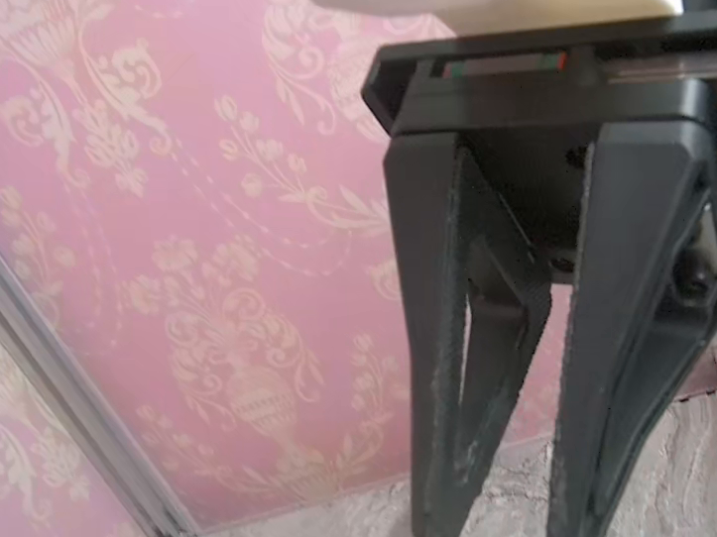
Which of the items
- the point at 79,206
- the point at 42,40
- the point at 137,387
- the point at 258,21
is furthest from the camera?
the point at 137,387

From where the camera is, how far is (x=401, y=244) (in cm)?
14.5

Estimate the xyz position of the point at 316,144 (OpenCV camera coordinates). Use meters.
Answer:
(-0.036, -0.118, 0.697)

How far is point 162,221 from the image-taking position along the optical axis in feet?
2.544

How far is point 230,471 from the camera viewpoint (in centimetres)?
91.3

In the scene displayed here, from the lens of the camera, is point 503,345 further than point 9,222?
No

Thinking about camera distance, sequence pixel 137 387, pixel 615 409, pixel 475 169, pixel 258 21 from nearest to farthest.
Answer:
1. pixel 615 409
2. pixel 475 169
3. pixel 258 21
4. pixel 137 387

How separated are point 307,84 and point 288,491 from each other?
0.498 metres

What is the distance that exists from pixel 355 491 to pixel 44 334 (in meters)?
0.391

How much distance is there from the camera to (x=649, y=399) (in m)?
0.137

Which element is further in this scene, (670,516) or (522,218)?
(670,516)

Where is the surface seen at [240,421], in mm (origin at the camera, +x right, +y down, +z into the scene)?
(-134, 175, 876)

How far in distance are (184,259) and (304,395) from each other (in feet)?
0.663

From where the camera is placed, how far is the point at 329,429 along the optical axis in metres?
0.854

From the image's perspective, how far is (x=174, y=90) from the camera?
0.706 m

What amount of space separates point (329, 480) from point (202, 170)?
0.396 m

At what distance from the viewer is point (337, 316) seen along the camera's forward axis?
78.3cm

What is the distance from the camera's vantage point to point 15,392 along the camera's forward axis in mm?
840

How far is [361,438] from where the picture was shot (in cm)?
85.0

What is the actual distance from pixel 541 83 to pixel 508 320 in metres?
0.059

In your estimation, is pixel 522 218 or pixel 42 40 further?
pixel 42 40

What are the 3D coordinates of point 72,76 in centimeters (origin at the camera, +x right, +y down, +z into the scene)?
(-26.6, -17.5, 72.4)

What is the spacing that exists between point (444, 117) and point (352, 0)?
0.043 metres
